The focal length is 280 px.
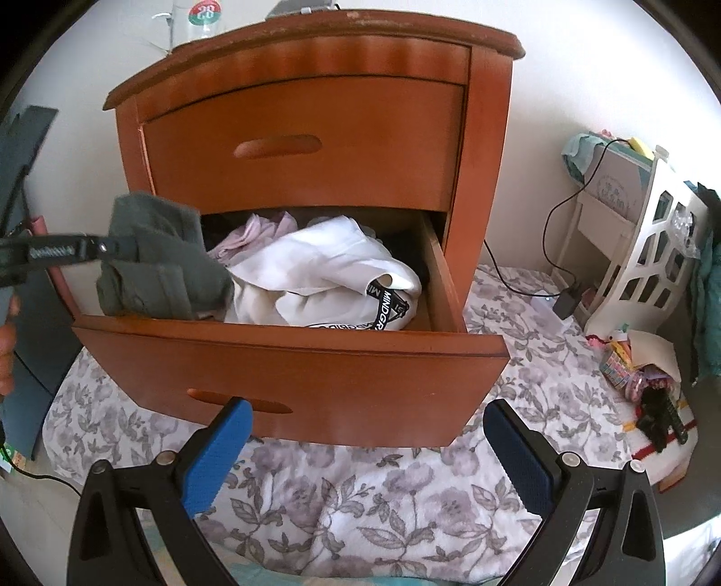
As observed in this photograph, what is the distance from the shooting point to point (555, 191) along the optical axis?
54.2cm

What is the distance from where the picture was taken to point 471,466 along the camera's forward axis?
330 millimetres

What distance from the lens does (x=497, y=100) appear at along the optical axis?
0.604ft

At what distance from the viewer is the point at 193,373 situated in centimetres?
17.6

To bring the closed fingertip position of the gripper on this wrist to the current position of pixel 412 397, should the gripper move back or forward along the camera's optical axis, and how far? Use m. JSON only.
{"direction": "forward", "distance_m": 0.048}

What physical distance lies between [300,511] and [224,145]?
1.465 feet

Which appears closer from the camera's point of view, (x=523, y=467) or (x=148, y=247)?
(x=523, y=467)

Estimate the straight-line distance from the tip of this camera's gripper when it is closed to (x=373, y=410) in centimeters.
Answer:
6.9

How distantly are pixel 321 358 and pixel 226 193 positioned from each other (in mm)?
251

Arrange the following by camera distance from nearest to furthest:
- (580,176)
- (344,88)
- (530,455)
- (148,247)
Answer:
1. (530,455)
2. (148,247)
3. (344,88)
4. (580,176)

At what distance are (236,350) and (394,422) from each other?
0.127m

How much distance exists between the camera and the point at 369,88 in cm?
19.6

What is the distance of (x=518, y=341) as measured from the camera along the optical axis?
1.640 feet

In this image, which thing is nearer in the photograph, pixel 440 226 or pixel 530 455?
pixel 530 455

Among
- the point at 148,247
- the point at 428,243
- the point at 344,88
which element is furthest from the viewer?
the point at 428,243

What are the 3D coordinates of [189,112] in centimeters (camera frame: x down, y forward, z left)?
(-22.9, 19.7, 19.6)

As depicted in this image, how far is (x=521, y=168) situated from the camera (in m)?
0.523

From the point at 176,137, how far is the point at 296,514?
0.486 metres

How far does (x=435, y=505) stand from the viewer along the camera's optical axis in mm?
293

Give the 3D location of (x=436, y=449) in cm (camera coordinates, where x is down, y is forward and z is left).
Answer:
(18.7, 35.3, -10.2)

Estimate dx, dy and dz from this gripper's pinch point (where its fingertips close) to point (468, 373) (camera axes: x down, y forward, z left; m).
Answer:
(-0.003, 0.028, -0.061)

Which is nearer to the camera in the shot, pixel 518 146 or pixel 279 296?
pixel 279 296

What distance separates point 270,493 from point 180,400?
18.3 cm

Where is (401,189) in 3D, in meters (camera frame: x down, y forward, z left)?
(-0.136, 0.273, -0.039)

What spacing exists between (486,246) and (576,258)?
1.056ft

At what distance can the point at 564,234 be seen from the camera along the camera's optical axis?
61.5 centimetres

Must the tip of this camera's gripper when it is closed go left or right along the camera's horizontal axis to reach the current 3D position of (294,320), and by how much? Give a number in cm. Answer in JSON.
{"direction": "left", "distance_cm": 5.6}
